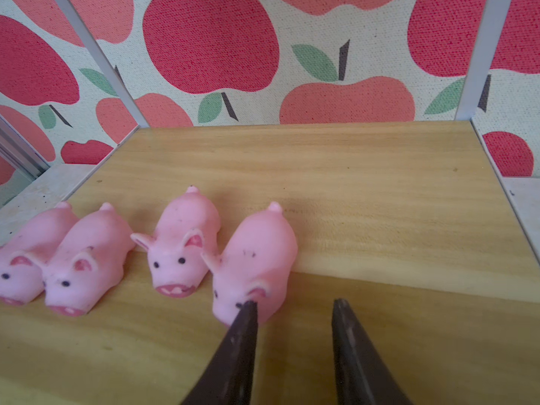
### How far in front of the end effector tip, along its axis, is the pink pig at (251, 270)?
0.9 cm.

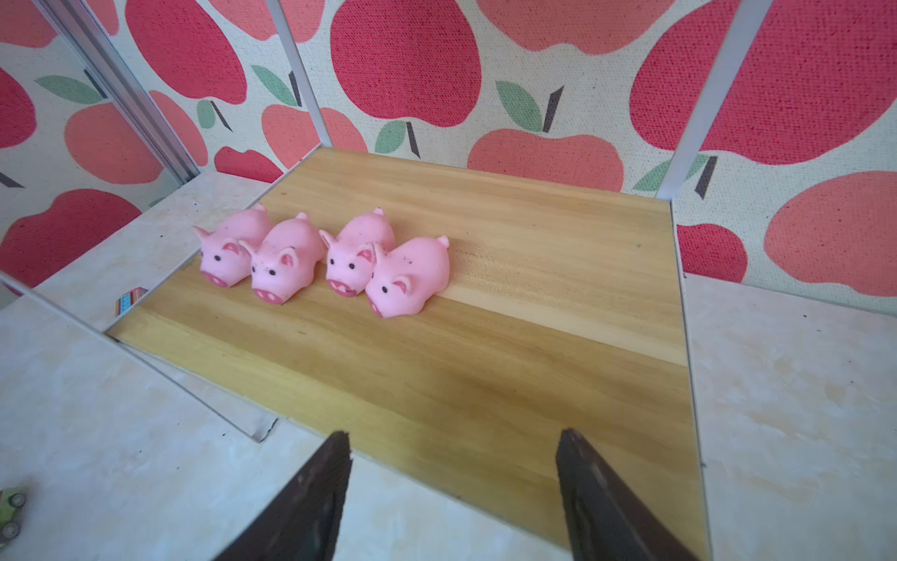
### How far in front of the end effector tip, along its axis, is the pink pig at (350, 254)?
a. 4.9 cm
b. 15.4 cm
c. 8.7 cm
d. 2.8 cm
c

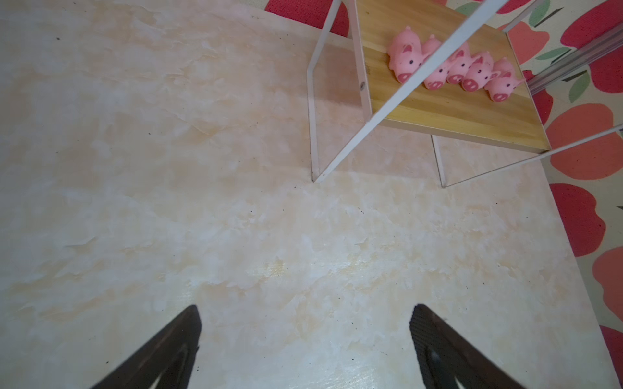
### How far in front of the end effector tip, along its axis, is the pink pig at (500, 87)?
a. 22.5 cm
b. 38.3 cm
a

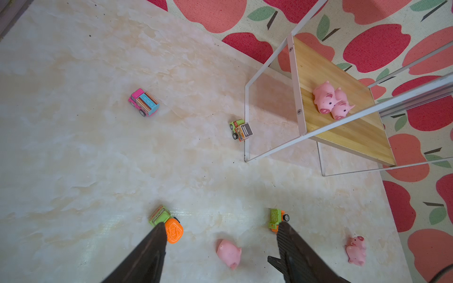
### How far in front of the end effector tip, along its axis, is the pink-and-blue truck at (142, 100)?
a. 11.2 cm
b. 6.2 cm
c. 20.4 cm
c

